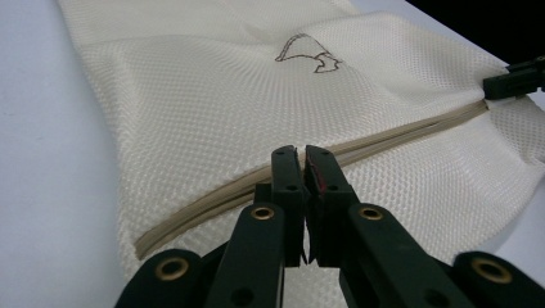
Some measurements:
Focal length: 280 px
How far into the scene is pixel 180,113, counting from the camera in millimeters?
188 millimeters.
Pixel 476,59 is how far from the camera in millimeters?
299 millimeters.
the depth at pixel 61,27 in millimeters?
260 millimeters.
